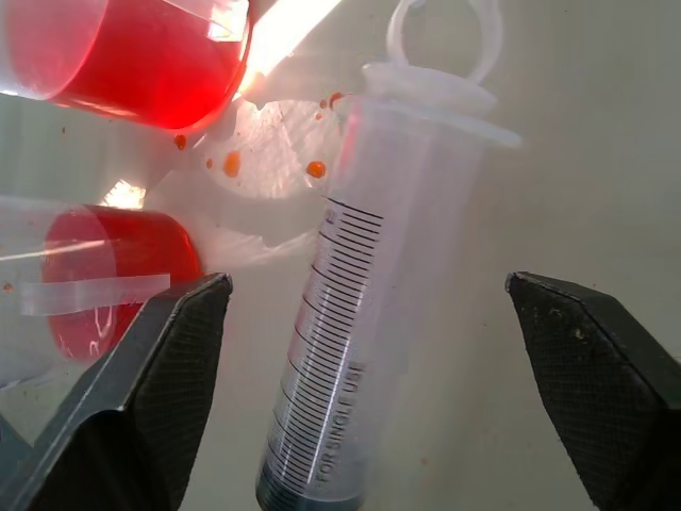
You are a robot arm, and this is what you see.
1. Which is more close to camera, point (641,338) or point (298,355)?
point (641,338)
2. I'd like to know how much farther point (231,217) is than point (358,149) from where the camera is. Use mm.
86
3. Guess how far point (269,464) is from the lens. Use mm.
124
